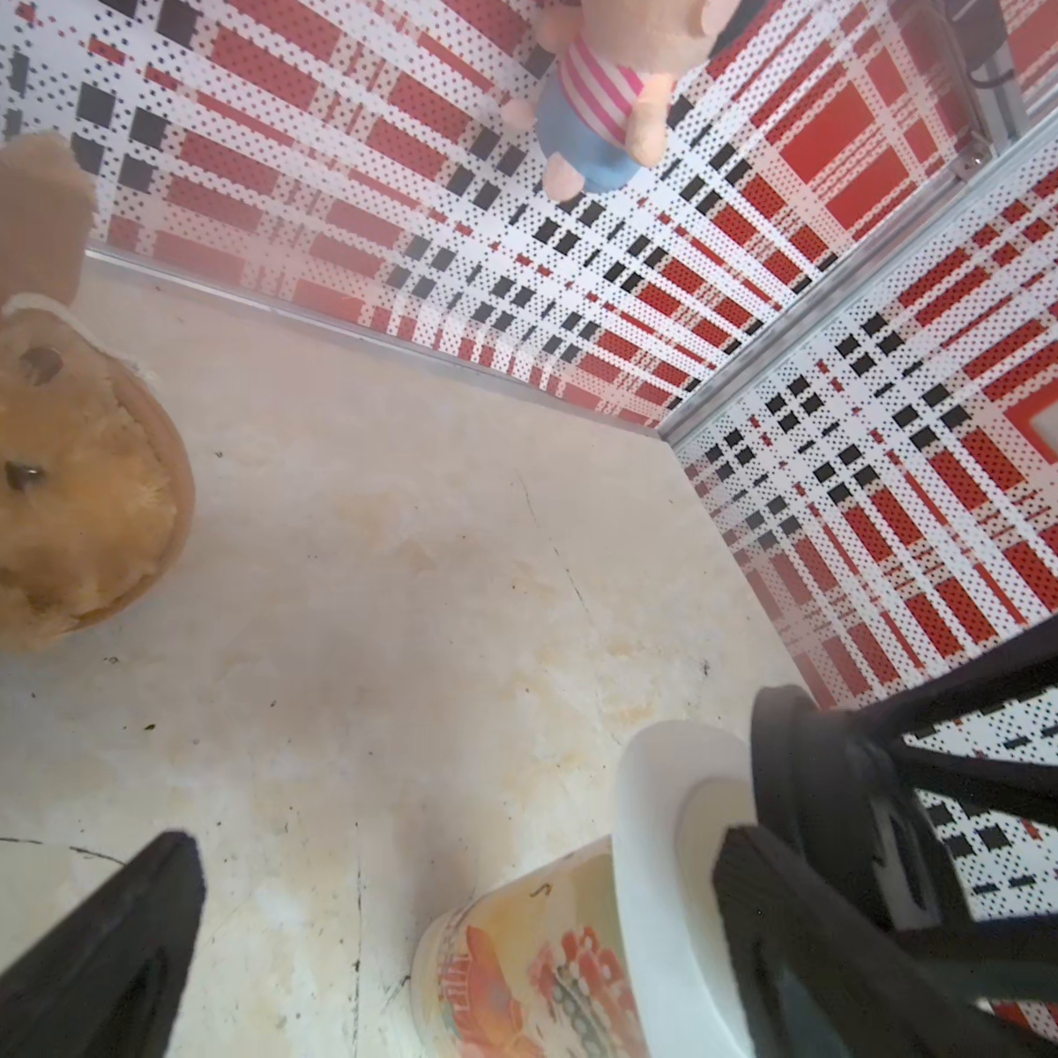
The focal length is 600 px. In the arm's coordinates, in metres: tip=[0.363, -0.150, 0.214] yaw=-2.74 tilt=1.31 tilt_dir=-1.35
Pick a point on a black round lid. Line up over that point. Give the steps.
Black round lid: pixel (802, 779)
Where the gripper would land: (143, 1026)
Error right in the image ≈ 0.098 m
Error up in the image ≈ 0.032 m
Image right, in the arm's axes = (cos(yaw), sin(yaw)) = (cos(-2.74), sin(-2.74)) = (-0.920, -0.391)
Image up, in the arm's axes = (-sin(yaw), cos(yaw)) = (0.391, -0.920)
Move = error right × image right + error up × image up = 0.098 × (-0.920, -0.391) + 0.032 × (0.391, -0.920) = (-0.078, -0.068) m
Goal = tip + move = (0.363, -0.150) + (-0.078, -0.068) = (0.285, -0.218) m
Length of the move = √((-0.078)² + (-0.068)²) = 0.103 m
Lined up to begin with (within 0.02 m)? 0.103 ≥ 0.02, so no
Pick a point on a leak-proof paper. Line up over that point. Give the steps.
Leak-proof paper: pixel (654, 825)
Where the gripper would land: (143, 1026)
Error right in the image ≈ 0.095 m
Error up in the image ≈ 0.034 m
Image right, in the arm's axes = (cos(yaw), sin(yaw)) = (cos(-2.74), sin(-2.74)) = (-0.920, -0.391)
Image up, in the arm's axes = (-sin(yaw), cos(yaw)) = (0.391, -0.920)
Move = error right × image right + error up × image up = 0.095 × (-0.920, -0.391) + 0.034 × (0.391, -0.920) = (-0.074, -0.068) m
Goal = tip + move = (0.363, -0.150) + (-0.074, -0.068) = (0.289, -0.218) m
Length of the move = √((-0.074)² + (-0.068)²) = 0.100 m
Lined up to begin with (within 0.02 m)? 0.100 ≥ 0.02, so no
